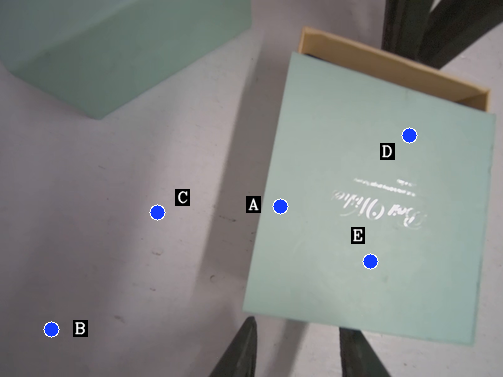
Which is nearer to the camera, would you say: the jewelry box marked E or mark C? the jewelry box marked E
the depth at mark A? about 8.0 cm
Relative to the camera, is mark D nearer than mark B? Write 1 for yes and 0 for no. 1
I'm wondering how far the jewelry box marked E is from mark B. about 14.5 cm
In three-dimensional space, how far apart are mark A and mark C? about 6.5 cm
